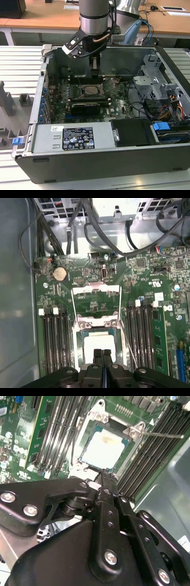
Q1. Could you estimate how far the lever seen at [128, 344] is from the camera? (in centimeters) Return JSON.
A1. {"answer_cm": 22.7}

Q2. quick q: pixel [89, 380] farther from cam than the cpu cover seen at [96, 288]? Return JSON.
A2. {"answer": false}

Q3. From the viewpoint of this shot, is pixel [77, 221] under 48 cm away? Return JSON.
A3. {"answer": true}

